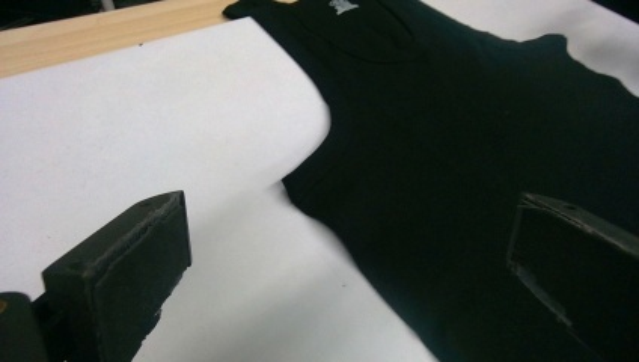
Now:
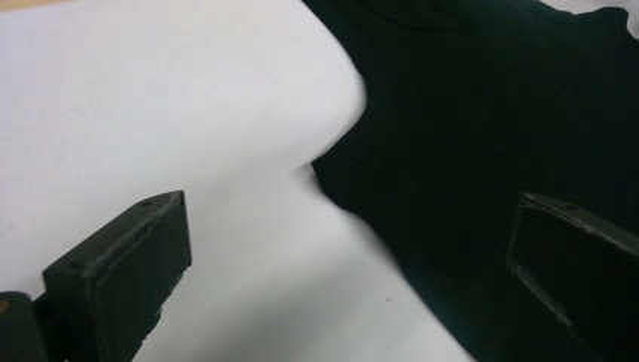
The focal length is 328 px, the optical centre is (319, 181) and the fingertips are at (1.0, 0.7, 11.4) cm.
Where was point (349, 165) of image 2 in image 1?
[313, 180]
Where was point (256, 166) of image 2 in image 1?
[238, 184]
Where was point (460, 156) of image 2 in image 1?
[409, 169]
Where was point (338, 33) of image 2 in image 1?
[309, 71]
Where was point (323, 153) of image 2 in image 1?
[291, 171]
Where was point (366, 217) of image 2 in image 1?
[327, 222]
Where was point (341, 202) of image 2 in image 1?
[306, 210]
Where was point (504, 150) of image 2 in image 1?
[448, 162]
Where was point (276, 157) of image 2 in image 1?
[254, 176]
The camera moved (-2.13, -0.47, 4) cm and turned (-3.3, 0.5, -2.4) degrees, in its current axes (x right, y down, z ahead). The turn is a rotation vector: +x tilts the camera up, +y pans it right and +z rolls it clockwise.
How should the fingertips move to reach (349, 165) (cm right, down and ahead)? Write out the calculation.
In image 1: (313, 180)
Lens distortion: small
Without the rotation = (313, 180) rotated by (3.3, -0.5, 2.4) degrees = (311, 161)
Shift in x = 311 - 349 = -38 px
Pixels from centre = 311 - 319 = -8 px
Depth = (focal length · move right - pixels from centre · move ahead) / shift = (328 · (-2.13) - (-8) · 4) / (-38) = (-698.64 - (-32)) / (-38) = -666.64 / (-38) = 17.5 cm
Right of the camera = (x - centre x) · depth / focal length = (349 - 319) · 17.5 / 328 = 1.6 cm
Down from the camera = (y - centre y) · depth / focal length = (165 - 181) · 17.5 / 328 = -0.9 cm
Offset = (right, down, depth) - fingertips = (1.6, -0.9, 17.5) - (1.0, 0.7, 11.4) = (0.6, -1.6, 6.1) cm
Would closing now pinch that exact spot? no
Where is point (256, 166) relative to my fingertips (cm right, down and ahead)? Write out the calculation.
In image 1: (238, 184)
Lens distortion: small
Without the rotation = (238, 184) rotated by (3.3, -0.5, 2.4) degrees = (235, 162)
Shift in x = 235 - 256 = -21 px
Pixels from centre = 235 - 319 = -84 px
Depth = (focal length · move right - pixels from centre · move ahead) / shift = (328 · (-2.13) - (-84) · 4) / (-21) = (-698.64 - (-336)) / (-21) = -362.64 / (-21) = 17.3 cm
Right of the camera = (x - centre x) · depth / focal length = (256 - 319) · 17.3 / 328 = -3.3 cm
Down from the camera = (y - centre y) · depth / focal length = (166 - 181) · 17.3 / 328 = -0.8 cm
Offset = (right, down, depth) - fingertips = (-3.3, -0.8, 17.3) - (1.0, 0.7, 11.4) = (-4.3, -1.5, 5.9) cm
Would closing now pinch that exact spot? no
